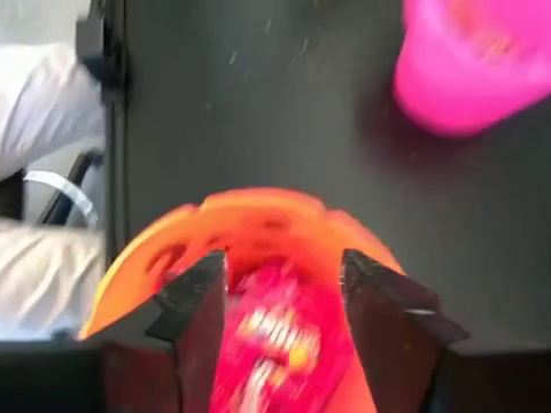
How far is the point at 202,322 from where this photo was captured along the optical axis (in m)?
0.072

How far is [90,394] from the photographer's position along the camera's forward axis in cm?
3.4

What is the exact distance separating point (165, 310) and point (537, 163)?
379 mm

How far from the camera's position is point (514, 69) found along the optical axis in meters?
0.241

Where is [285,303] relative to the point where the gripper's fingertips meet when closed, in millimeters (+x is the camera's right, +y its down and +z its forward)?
(3, 52, 161)

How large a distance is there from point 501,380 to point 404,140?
1.055 feet

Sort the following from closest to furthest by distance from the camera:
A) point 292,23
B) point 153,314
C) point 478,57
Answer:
point 153,314 < point 478,57 < point 292,23

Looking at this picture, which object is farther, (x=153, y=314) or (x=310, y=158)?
(x=310, y=158)

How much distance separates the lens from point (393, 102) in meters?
0.358

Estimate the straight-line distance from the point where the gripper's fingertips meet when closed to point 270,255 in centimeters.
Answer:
16.7

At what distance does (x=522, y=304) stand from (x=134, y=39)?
0.434 metres

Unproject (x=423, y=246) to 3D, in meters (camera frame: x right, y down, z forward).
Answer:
(0.125, 0.034, 0.326)

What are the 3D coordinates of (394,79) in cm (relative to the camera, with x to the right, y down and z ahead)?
(11.3, -12.1, 36.2)

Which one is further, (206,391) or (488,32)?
(488,32)

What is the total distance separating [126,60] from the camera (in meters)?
0.366

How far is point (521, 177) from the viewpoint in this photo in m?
0.341

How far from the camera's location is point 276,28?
1.238 ft

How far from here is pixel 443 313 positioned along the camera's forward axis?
0.070 metres

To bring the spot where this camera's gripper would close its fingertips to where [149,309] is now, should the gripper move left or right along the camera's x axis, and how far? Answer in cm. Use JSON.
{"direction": "left", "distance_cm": 2.7}

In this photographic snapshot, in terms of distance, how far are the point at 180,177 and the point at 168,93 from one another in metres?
0.089

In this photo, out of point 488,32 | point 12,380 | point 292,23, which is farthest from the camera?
point 292,23

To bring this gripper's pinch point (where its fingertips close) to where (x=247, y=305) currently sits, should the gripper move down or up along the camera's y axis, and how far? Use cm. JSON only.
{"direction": "down", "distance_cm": 5.4}

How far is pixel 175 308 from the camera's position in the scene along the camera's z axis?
0.224ft

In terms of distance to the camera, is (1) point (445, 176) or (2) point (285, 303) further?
(1) point (445, 176)

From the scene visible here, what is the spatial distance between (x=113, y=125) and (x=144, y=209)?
0.091 m

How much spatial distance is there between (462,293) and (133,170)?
30.6cm

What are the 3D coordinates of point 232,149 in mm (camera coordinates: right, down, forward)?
(-41, -53, 347)
